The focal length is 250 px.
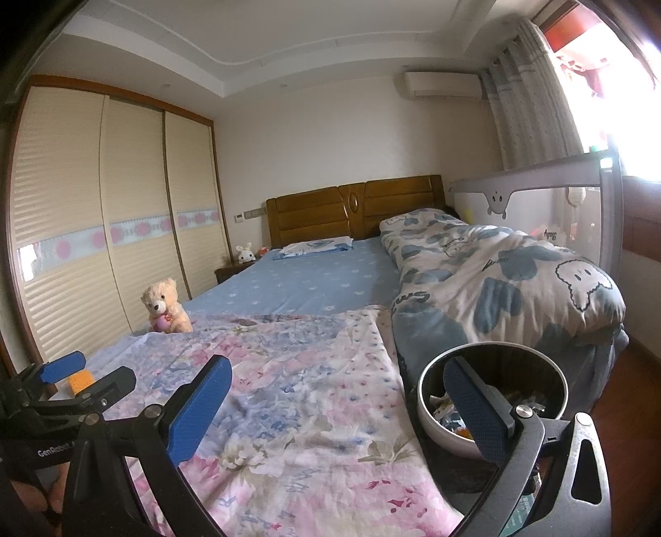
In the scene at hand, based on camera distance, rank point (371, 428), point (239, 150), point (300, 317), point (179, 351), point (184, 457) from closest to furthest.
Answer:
point (184, 457) → point (371, 428) → point (179, 351) → point (300, 317) → point (239, 150)

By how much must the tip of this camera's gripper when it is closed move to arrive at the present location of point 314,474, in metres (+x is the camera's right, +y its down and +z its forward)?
(-0.023, 0.153, 0.071)

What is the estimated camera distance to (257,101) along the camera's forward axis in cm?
219.5

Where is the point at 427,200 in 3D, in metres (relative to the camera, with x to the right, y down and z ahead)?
(0.883, -0.797, 2.261)

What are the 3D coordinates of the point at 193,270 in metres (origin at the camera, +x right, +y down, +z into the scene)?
(-1.351, -0.124, 2.142)

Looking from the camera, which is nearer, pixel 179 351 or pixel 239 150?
pixel 179 351

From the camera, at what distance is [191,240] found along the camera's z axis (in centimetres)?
212.3

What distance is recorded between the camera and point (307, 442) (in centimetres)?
24.5

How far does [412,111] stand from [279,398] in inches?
107.96

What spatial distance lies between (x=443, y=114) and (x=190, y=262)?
2.915 m

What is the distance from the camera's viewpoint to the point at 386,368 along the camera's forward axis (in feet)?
1.194

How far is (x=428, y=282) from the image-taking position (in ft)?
2.030

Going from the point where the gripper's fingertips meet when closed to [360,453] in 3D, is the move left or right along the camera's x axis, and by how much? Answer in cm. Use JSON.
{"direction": "right", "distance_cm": 2.4}

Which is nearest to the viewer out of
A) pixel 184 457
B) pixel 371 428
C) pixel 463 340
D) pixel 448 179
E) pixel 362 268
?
pixel 184 457

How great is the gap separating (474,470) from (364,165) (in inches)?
100.54

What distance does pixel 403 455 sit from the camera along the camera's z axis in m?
0.204

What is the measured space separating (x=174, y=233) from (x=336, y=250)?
146.5 cm

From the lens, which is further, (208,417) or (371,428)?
(371,428)

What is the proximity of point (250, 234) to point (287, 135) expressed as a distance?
3.786 feet

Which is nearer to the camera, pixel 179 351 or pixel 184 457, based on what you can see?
pixel 184 457

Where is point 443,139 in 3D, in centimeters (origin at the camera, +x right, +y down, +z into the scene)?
(108.1, -145.9, 211.8)

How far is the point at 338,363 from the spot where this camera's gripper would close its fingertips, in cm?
28.5

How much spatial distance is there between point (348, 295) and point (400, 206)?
5.396ft

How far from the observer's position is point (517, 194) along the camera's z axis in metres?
0.993

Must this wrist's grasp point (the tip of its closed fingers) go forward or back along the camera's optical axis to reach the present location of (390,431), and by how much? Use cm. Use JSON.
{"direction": "forward", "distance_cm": 11.3}

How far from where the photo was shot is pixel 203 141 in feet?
7.309

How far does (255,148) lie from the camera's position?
7.939ft
